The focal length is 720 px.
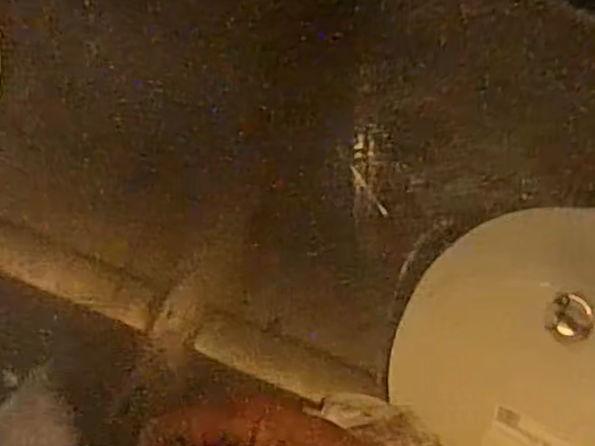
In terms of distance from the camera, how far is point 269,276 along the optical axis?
56.1 centimetres

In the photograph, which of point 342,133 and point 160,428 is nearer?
point 160,428

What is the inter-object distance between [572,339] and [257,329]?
0.440 meters

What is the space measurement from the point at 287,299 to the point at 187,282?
78 mm

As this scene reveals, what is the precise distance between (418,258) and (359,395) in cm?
12.2

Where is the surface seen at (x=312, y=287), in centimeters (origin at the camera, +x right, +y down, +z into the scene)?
(1.1, 5.1, 56.0)

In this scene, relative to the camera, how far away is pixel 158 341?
1.738 feet

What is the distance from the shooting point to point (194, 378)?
52.7 cm

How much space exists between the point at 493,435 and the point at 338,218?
32.0cm

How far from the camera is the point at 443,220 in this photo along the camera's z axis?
60.0 centimetres

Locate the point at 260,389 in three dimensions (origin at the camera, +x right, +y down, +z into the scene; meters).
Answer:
(-0.028, 0.126, 0.530)

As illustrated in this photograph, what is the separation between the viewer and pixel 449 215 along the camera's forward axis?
601 mm

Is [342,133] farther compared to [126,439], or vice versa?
[342,133]

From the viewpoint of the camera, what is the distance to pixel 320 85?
59.0cm

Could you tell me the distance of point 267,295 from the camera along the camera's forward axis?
55.6 centimetres

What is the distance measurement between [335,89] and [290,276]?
0.492 feet

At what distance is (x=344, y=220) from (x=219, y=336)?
13.3 cm

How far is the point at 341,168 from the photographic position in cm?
58.3

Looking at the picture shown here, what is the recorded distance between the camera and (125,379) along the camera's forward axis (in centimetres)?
52.2

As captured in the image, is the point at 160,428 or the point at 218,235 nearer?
the point at 160,428

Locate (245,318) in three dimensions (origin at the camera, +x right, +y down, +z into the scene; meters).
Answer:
(-0.040, 0.074, 0.547)
